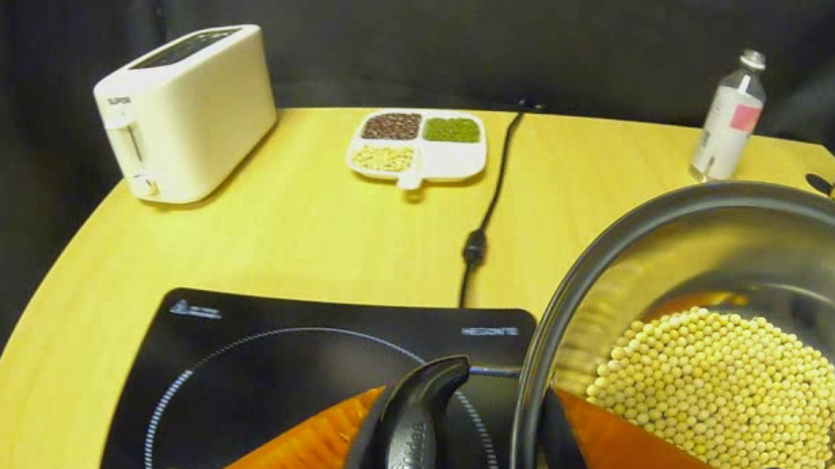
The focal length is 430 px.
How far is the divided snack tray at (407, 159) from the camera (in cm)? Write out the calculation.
True size: about 15.7 cm
Opposite edges: (349, 149), (485, 149)
Apparent size = 485 - 349 = 136 px
Distance from the camera = focal length * true size / apparent size = 430 * 15.7 / 136 = 49.6 cm
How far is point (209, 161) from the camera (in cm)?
39.9
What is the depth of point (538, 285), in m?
0.34
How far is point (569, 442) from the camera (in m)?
0.10
